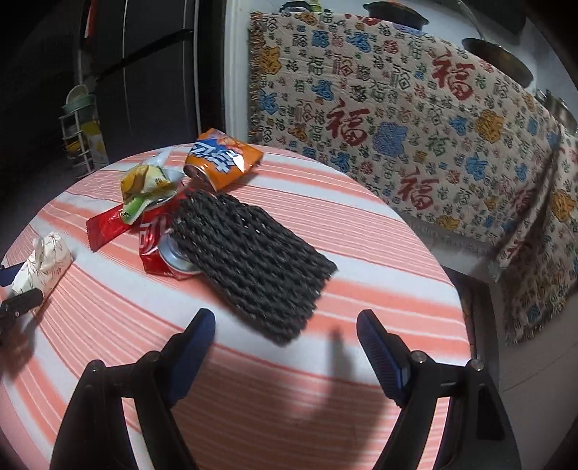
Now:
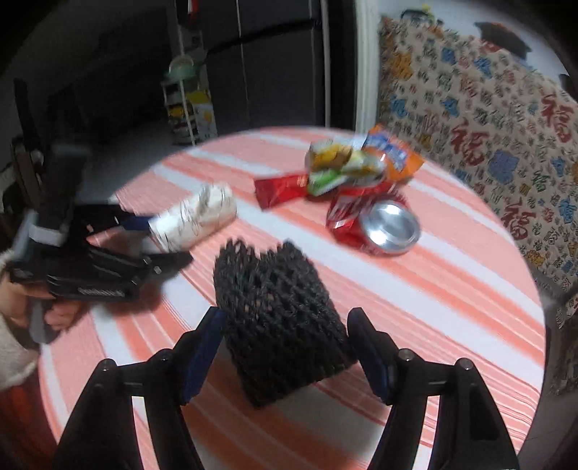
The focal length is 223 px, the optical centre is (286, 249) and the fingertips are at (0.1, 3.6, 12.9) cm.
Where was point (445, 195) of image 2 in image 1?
[290, 185]
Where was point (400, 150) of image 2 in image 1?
[229, 149]
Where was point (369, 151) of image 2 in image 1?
[189, 160]
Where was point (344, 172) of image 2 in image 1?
[146, 194]
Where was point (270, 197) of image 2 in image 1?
[97, 235]
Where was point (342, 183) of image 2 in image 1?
[146, 206]
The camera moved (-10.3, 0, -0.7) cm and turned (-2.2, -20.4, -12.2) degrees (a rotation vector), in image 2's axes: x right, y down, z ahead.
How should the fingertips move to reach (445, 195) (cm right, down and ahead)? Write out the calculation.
In image 1: (290, 185)
Lens distortion: too large to triangulate
Depth by eye ≈ 23.5 cm
Right of the camera ≈ 21.2 cm
Down from the camera ≈ -7.1 cm
Offset = (right, down, depth) - fingertips = (21.2, -7.1, 23.5) - (0.1, 3.6, 12.9) = (21.1, -10.7, 10.6) cm
If I closed now, would that point be between the fingertips? no
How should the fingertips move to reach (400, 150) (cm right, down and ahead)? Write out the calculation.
In image 1: (229, 149)
Lens distortion: too large to triangulate
Depth by eye ≈ 25.2 cm
Right of the camera ≈ 15.5 cm
Down from the camera ≈ -13.4 cm
Offset = (right, down, depth) - fingertips = (15.5, -13.4, 25.2) - (0.1, 3.6, 12.9) = (15.4, -17.0, 12.3) cm
If I closed now, would that point be between the fingertips? no
